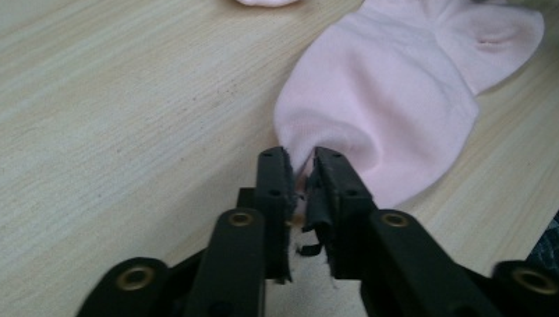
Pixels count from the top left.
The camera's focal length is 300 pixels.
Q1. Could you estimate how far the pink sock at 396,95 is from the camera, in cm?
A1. 12.6 cm

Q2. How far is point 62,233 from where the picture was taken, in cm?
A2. 10.7 cm

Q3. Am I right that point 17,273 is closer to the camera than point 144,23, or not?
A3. Yes

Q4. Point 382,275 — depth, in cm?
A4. 6.6 cm

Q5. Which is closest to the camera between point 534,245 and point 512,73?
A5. Point 534,245

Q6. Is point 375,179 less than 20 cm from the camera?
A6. Yes

